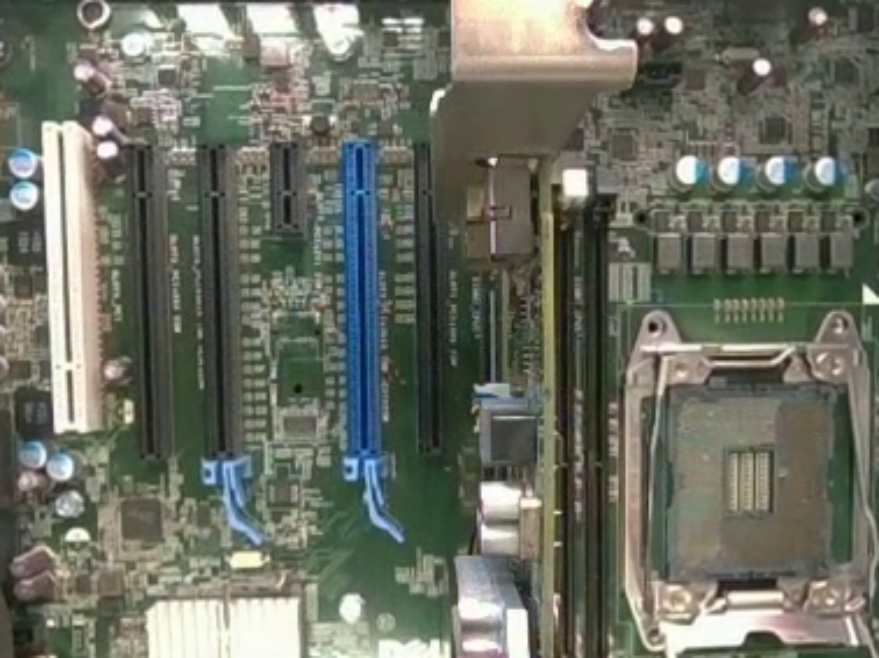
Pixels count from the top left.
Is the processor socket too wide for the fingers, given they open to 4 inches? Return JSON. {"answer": false}
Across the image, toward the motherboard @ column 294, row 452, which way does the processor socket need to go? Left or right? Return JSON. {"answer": "left"}
